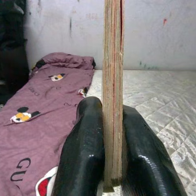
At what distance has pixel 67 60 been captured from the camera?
1358 millimetres

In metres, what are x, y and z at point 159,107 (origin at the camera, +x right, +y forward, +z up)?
(0.323, 0.879, -0.050)

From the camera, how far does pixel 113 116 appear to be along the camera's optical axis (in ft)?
0.23

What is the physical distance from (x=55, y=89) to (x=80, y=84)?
0.16 meters

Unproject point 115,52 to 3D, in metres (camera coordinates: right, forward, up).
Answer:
(0.008, 0.075, 0.021)

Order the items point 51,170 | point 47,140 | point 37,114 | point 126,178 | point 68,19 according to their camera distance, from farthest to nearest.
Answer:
1. point 68,19
2. point 37,114
3. point 47,140
4. point 51,170
5. point 126,178

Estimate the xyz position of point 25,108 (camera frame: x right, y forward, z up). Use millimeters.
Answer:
(-379, 861, -54)

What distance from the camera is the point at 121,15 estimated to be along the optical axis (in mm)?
80

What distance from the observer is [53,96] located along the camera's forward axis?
95.2cm

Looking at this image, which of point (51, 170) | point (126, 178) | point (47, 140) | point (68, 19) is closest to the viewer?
point (126, 178)

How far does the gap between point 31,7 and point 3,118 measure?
95.3 centimetres

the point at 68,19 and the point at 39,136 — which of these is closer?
the point at 39,136

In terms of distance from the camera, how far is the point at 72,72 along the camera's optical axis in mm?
1277

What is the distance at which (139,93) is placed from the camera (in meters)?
1.03

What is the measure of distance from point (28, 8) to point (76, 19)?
1.251 ft

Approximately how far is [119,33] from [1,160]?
0.63 m

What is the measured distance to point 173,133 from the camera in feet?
2.28

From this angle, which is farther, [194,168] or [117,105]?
[194,168]

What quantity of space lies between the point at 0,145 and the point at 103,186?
2.202 feet

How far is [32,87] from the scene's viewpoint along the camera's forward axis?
1.05 meters

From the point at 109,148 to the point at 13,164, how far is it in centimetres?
57.9

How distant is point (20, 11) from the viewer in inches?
49.28

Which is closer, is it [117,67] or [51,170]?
[117,67]
